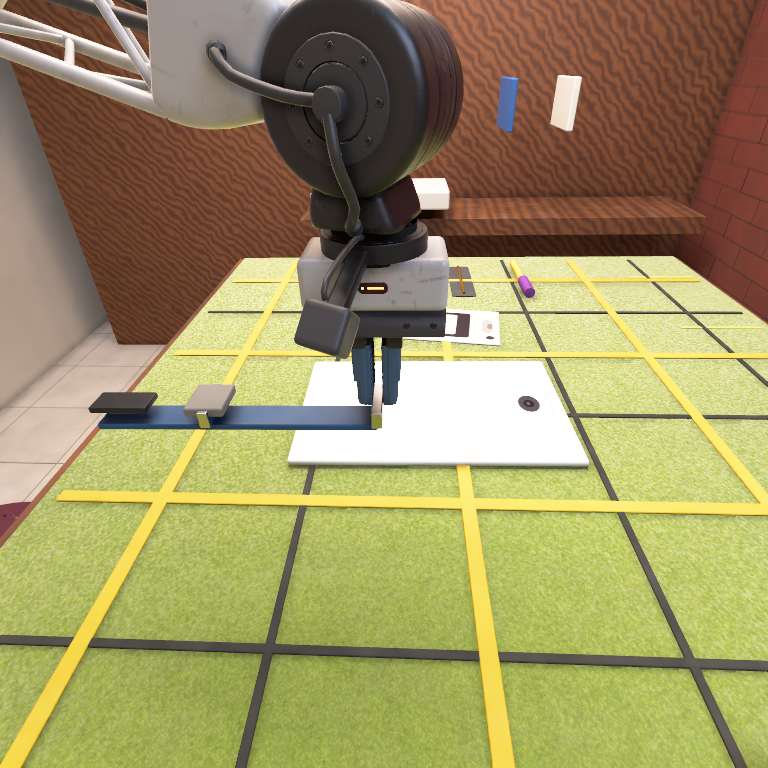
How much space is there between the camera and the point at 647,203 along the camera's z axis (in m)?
1.768

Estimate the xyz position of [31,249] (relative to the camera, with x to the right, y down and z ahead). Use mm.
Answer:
(-1533, -585, 2055)

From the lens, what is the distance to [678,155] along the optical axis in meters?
1.775

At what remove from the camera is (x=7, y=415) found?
74.08 inches

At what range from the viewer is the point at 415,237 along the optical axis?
0.287 metres

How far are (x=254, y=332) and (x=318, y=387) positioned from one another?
23.5 centimetres

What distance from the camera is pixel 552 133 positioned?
1752mm

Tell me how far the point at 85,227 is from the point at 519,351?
2045 millimetres

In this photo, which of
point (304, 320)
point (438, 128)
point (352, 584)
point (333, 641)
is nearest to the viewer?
point (304, 320)

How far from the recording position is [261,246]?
2.039 metres

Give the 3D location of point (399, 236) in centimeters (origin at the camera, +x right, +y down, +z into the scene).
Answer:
(0.9, -8.9, 28.5)

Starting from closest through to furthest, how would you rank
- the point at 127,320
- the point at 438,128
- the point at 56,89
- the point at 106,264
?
the point at 438,128, the point at 56,89, the point at 106,264, the point at 127,320

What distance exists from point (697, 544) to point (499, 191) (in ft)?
5.534

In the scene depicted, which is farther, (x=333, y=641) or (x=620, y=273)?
(x=620, y=273)

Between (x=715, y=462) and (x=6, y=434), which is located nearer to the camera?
(x=715, y=462)

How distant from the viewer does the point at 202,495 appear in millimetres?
530

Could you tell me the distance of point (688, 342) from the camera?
800 millimetres

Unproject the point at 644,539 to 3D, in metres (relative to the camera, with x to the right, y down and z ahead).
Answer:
(0.261, 0.156, 0.474)

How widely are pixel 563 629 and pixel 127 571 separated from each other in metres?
0.402

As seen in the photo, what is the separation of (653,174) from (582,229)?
463 mm

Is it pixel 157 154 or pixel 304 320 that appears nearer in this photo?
pixel 304 320

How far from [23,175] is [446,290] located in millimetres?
2466

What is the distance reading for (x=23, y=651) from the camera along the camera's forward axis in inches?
15.50
